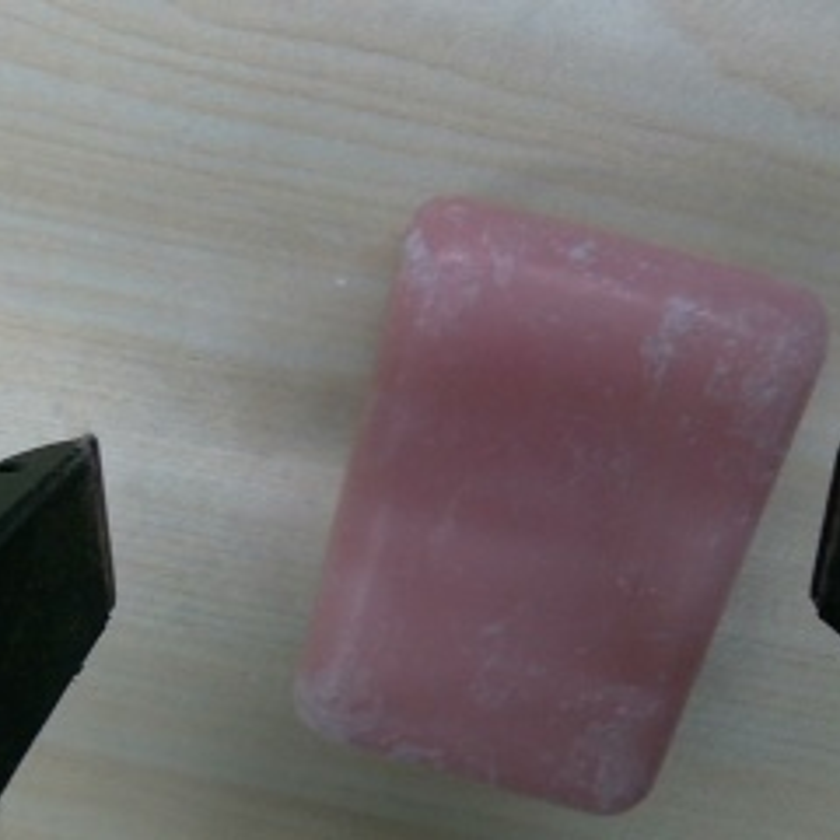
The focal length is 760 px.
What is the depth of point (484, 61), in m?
0.11
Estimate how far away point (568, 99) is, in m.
0.11
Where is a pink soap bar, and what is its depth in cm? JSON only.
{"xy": [558, 502], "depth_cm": 9.3}
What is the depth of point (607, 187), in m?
0.11
